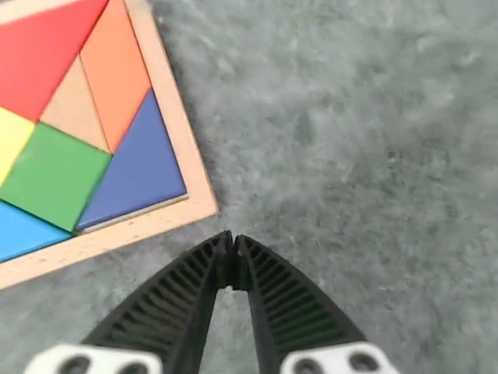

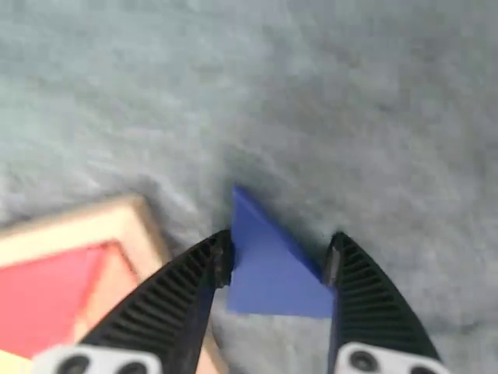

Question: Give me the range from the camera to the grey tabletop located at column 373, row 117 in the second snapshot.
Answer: 0.102 m

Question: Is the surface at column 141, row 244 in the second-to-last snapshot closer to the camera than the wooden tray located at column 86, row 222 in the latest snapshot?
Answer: no

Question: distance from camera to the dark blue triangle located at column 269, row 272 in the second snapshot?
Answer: 0.119 m

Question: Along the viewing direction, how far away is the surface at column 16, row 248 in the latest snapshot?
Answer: 0.117 m

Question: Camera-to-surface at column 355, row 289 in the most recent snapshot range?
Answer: 0.097 m

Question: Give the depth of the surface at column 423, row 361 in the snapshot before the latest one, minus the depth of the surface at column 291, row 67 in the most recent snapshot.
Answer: 0.051 m

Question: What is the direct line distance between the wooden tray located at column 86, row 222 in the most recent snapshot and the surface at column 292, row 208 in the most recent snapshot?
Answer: 0.065 m

